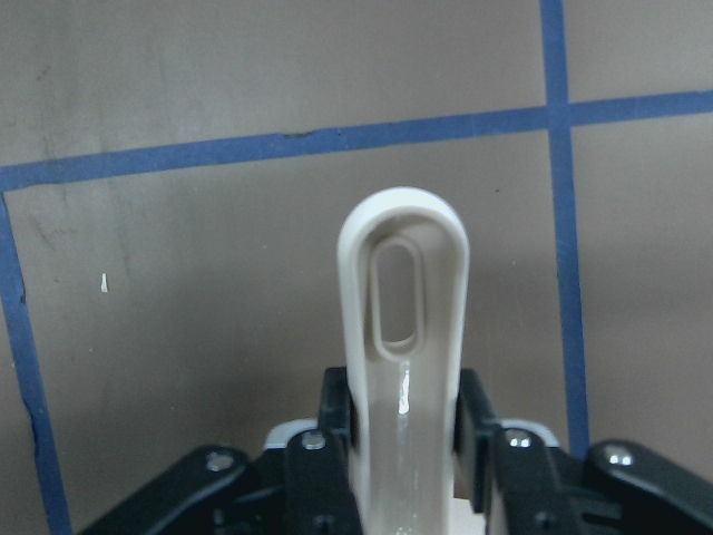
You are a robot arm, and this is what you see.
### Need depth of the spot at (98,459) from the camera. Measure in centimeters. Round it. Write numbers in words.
twenty-three centimetres

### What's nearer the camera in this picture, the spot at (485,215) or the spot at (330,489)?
the spot at (330,489)

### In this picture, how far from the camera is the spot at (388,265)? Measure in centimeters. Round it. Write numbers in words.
twenty-two centimetres

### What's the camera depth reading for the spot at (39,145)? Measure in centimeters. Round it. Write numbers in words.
twenty-one centimetres

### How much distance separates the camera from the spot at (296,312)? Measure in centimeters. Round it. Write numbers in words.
twenty-two centimetres

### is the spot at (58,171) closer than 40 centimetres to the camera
yes

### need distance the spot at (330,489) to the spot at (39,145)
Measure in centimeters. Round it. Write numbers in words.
twenty centimetres

